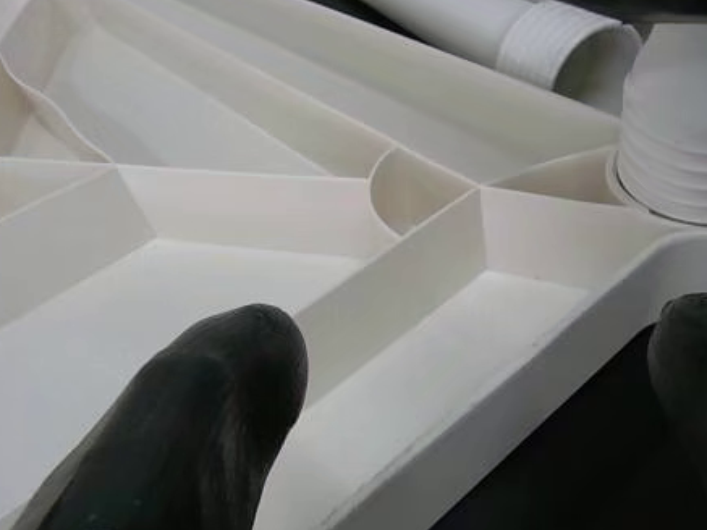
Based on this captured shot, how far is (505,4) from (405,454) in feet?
0.637

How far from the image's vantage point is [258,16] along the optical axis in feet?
1.043

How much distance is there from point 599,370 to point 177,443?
128mm

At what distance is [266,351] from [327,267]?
4.73 inches

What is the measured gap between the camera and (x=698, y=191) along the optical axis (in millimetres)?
152

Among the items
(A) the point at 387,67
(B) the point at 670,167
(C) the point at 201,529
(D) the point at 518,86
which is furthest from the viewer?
(A) the point at 387,67

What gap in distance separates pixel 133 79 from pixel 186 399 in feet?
0.950

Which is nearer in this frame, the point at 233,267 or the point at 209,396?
the point at 209,396

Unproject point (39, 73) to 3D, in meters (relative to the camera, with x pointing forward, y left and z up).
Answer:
(0.337, 0.153, 0.094)

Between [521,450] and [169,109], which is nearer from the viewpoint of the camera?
[521,450]

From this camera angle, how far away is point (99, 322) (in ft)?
0.699

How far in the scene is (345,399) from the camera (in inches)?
6.62

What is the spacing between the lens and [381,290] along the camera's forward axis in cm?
16.9

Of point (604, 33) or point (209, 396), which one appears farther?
point (604, 33)

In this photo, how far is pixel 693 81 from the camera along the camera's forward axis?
14.1 centimetres

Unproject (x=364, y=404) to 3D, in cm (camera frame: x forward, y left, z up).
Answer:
(16.6, -0.3, -3.6)

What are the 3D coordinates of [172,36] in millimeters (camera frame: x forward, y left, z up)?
(315, 83, 106)

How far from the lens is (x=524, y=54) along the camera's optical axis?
0.763ft

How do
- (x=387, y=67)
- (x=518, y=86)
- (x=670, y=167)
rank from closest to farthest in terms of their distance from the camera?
1. (x=670, y=167)
2. (x=518, y=86)
3. (x=387, y=67)

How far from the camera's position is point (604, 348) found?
154mm

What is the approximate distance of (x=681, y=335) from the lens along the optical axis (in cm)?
8.8

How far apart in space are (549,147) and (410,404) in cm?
9.7

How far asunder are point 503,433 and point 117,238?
0.150m
